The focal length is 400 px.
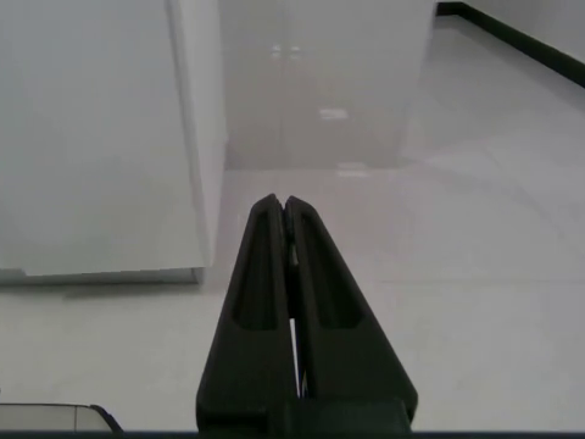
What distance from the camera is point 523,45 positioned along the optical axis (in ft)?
6.927

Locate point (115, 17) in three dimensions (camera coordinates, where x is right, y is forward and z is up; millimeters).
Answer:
(-242, 522, 277)

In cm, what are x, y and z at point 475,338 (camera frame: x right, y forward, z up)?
(36.0, 80.9, -23.5)

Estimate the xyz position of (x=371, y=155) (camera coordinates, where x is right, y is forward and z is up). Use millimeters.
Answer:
(253, 1305, 204)

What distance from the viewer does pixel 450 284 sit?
910mm

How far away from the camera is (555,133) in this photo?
1400mm

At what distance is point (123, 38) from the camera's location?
0.540m

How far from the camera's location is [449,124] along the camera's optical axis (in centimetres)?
142.5

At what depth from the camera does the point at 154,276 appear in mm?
891

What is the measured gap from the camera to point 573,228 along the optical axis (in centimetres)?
105.5

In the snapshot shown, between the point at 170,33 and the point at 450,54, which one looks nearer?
the point at 170,33

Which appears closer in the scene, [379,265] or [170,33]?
[170,33]

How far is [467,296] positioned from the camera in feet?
2.917

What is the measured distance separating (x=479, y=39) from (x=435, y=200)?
1461 millimetres

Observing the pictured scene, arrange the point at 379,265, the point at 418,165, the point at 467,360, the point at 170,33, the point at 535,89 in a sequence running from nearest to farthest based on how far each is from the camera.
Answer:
the point at 170,33
the point at 467,360
the point at 379,265
the point at 418,165
the point at 535,89

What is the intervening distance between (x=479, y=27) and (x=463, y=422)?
2.333 m

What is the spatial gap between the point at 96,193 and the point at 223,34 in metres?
0.583

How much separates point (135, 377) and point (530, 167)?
4.012 feet

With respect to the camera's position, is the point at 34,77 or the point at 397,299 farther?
the point at 397,299

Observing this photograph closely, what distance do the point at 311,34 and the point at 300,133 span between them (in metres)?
0.294

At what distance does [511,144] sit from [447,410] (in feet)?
3.160

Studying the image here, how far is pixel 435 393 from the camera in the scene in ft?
2.376

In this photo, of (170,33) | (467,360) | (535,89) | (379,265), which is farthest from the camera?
(535,89)
